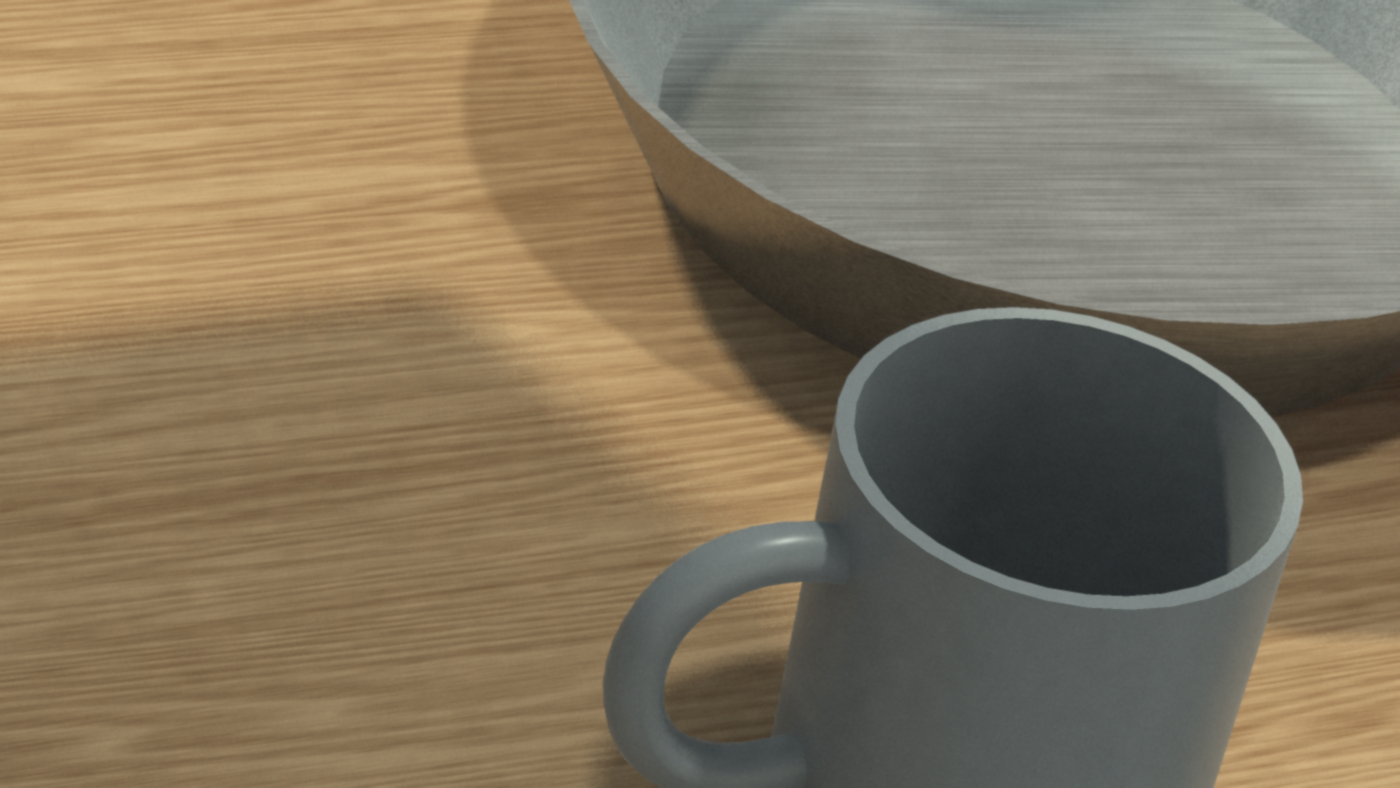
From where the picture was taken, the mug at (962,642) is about 497 mm away.
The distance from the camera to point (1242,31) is 789 mm.
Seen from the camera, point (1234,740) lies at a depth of 592 mm.
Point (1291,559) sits 636 mm from the camera.
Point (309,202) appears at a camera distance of 688 mm.
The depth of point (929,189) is 716 mm.
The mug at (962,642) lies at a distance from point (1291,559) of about 158 mm.
